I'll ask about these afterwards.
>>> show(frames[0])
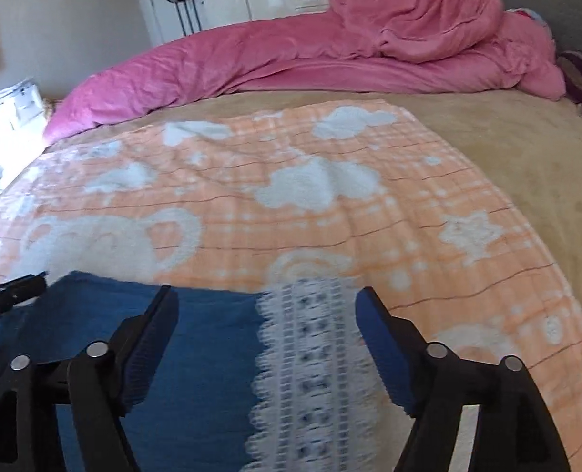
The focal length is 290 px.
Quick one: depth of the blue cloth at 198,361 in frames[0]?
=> 177 millimetres
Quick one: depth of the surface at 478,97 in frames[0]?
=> 509 millimetres
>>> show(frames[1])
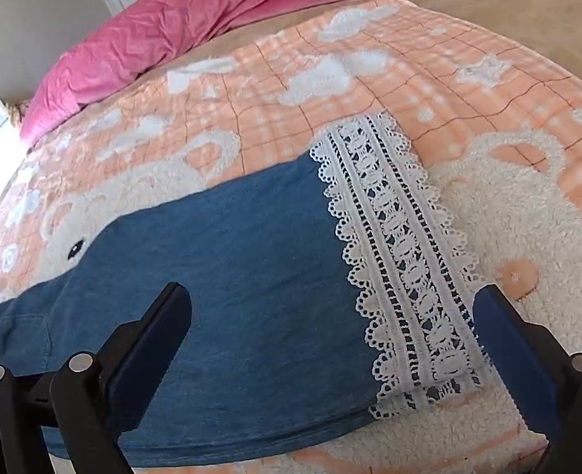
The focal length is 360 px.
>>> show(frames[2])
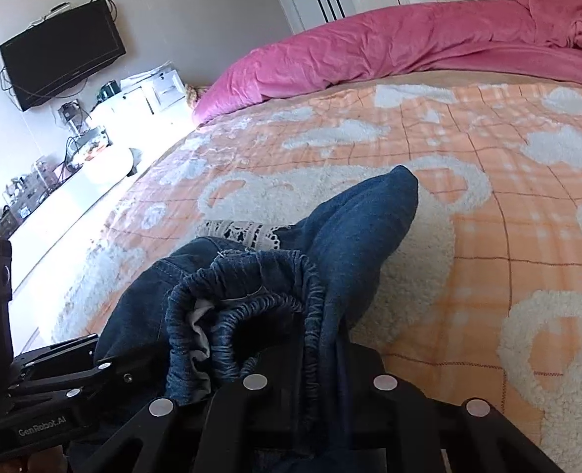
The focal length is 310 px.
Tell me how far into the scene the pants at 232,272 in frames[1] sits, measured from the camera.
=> 241 millimetres
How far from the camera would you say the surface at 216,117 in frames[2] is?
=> 1019 millimetres
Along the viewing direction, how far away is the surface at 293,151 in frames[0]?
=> 390 millimetres
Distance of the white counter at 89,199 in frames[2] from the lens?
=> 1243 millimetres
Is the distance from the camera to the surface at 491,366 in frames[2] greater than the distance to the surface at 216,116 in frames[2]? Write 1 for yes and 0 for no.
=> 0
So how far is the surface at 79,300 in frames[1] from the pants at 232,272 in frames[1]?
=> 175 millimetres
